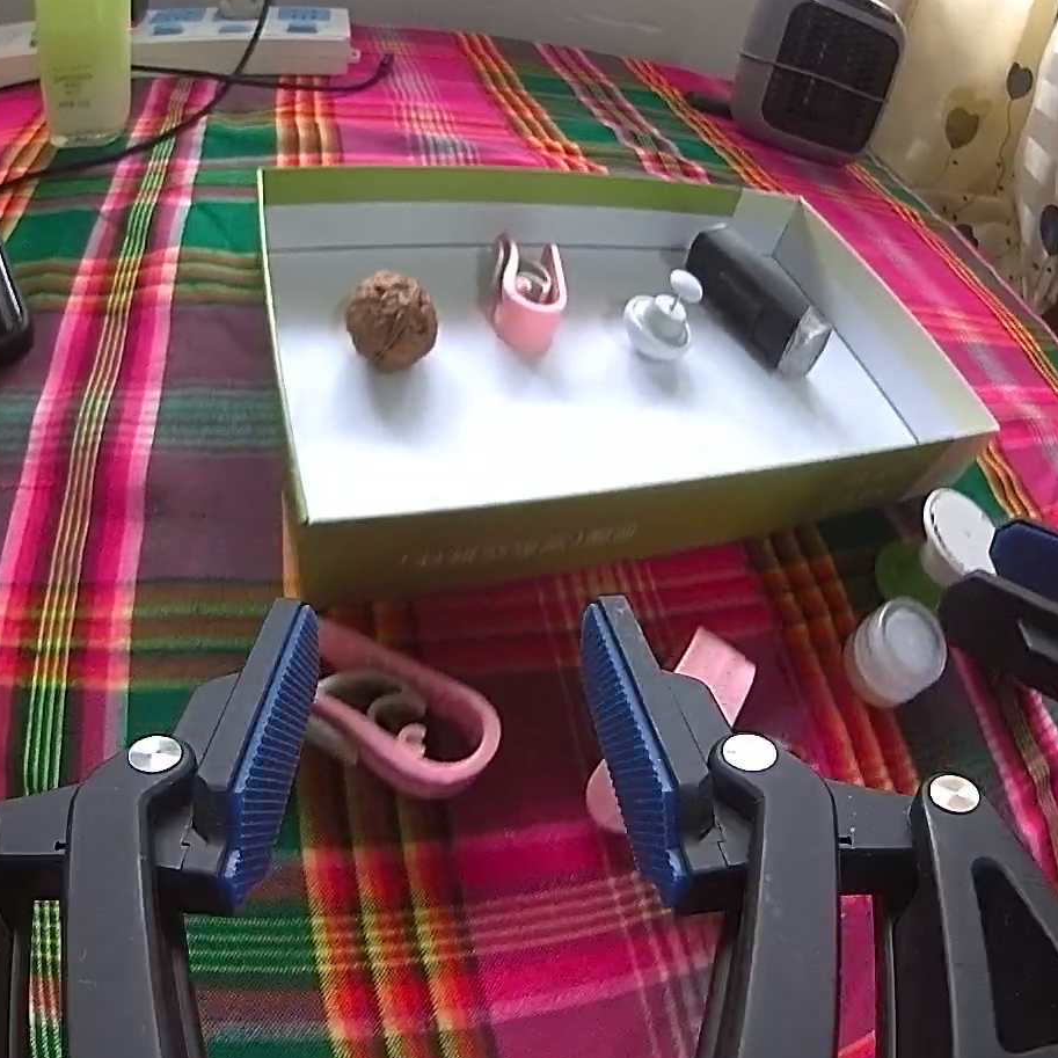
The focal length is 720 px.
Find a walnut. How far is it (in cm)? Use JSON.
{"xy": [392, 320], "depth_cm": 20.2}
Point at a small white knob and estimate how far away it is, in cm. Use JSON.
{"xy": [658, 326], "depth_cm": 23.1}
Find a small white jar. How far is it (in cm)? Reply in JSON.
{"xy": [898, 650], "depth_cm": 15.5}
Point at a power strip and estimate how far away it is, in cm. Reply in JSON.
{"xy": [172, 48], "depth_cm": 34.9}
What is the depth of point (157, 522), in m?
0.169
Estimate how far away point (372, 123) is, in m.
0.341
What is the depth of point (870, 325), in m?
0.258
